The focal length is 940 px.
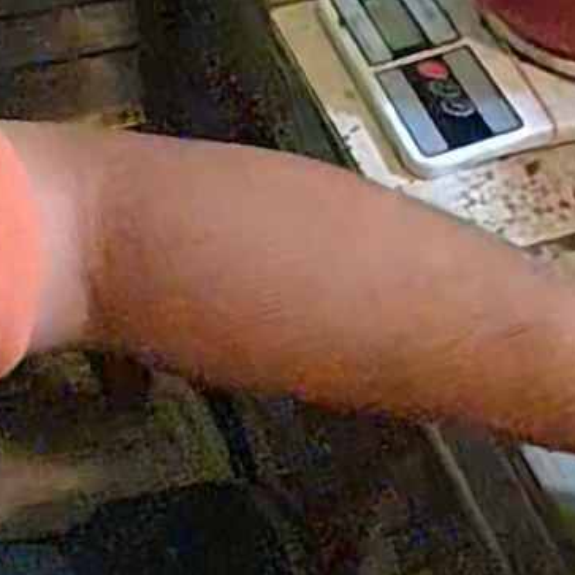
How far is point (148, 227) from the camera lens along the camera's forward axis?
318 millimetres

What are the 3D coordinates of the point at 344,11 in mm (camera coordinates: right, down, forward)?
(33, -162, 544)

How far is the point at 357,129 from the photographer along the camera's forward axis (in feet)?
1.65

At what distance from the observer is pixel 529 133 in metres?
0.48

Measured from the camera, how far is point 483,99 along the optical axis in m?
0.50

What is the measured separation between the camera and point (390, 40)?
52.3 cm

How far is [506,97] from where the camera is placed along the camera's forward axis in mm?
502

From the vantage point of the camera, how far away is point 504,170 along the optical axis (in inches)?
19.46

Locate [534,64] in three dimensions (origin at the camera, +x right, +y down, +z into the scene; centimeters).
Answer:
(13.4, -12.2, 51.2)

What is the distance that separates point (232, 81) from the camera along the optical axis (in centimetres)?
56.8

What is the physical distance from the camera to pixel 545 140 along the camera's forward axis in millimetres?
488

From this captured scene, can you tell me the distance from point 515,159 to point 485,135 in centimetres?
2.4

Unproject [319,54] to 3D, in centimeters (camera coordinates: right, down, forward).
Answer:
(1.8, -13.2, 52.6)
